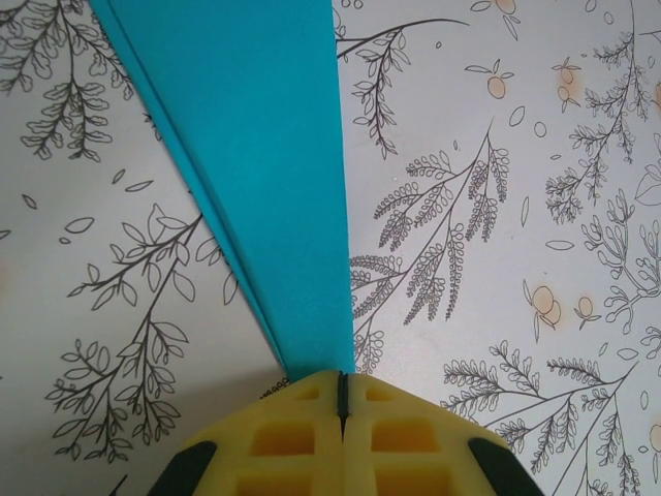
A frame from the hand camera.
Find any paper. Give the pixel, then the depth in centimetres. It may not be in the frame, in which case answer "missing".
(249, 155), 9cm
